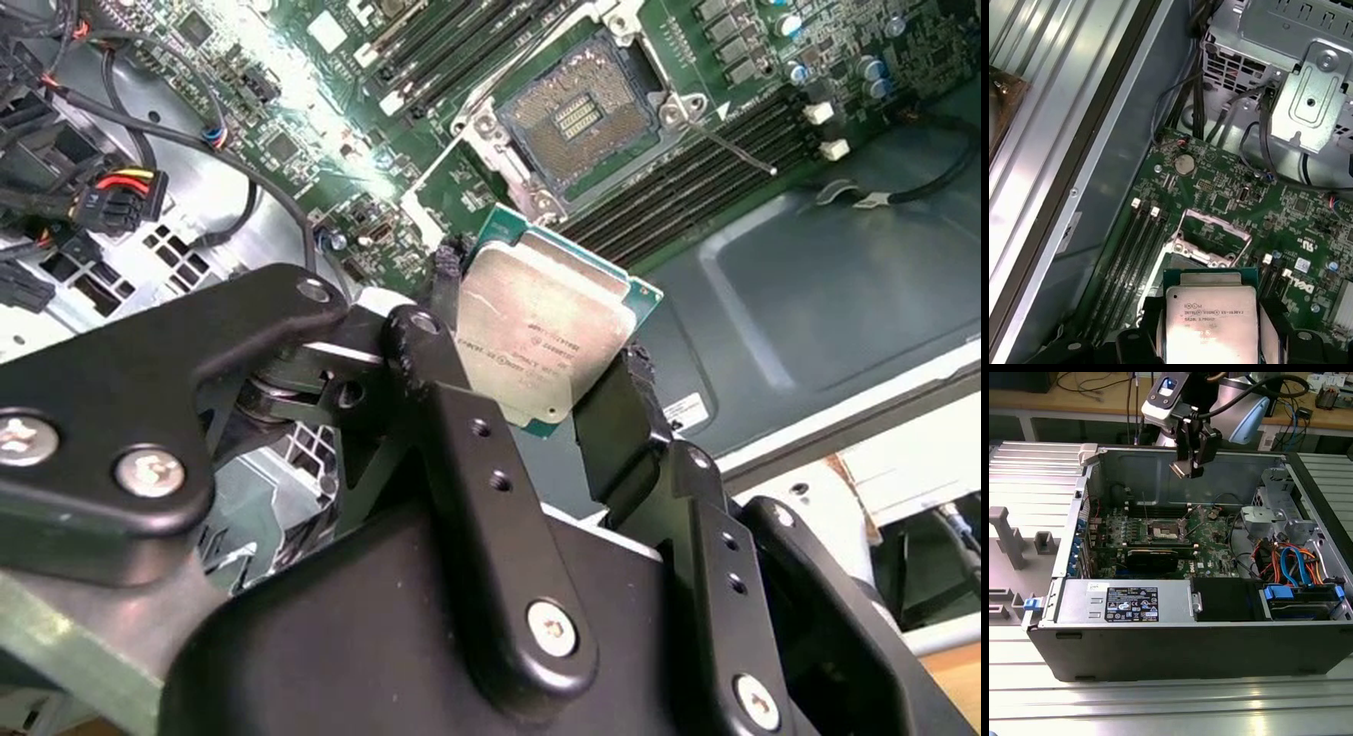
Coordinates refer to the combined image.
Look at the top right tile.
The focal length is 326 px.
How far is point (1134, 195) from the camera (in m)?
0.331
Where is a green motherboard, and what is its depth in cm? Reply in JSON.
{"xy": [1310, 225], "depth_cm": 32.0}
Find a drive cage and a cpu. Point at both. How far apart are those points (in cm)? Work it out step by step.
Drive cage: at (1318, 43), depth: about 25.6 cm
Cpu: at (1207, 324), depth: about 14.4 cm
Offset in the image plane: about 19.4 cm
Depth offset = 25.6 - 14.4 = 11.2 cm
Straight-line distance = sqrt(offset in the image plane^2 + depth offset^2) = sqrt(19.4^2 + 11.2^2) = 22.4 cm
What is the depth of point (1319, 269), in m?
0.315
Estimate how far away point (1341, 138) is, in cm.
33.9
